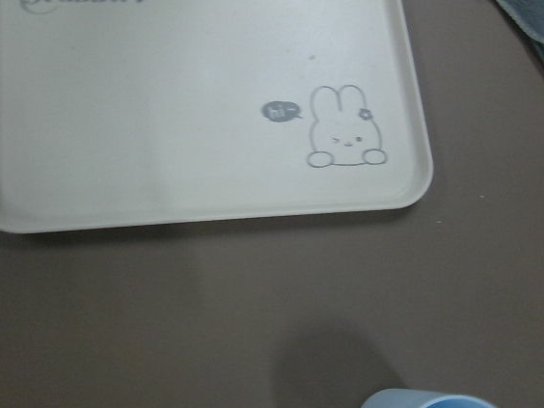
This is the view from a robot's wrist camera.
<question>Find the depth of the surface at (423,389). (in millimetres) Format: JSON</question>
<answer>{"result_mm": 296}</answer>
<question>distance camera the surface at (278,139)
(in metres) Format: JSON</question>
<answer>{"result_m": 0.320}</answer>
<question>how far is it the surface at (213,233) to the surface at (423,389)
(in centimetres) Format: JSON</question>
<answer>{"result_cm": 17.5}</answer>
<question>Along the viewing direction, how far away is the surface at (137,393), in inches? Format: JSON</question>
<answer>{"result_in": 10.7}</answer>
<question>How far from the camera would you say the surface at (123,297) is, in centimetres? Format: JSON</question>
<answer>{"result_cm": 28.3}</answer>
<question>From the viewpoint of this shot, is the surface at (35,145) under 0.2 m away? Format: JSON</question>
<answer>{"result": false}</answer>
